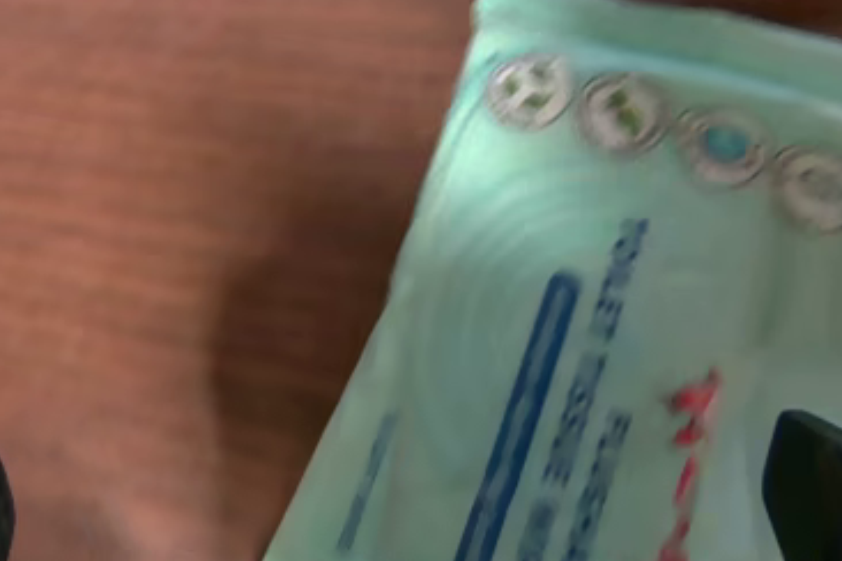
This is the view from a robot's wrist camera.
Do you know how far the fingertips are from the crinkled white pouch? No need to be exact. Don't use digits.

Nine centimetres

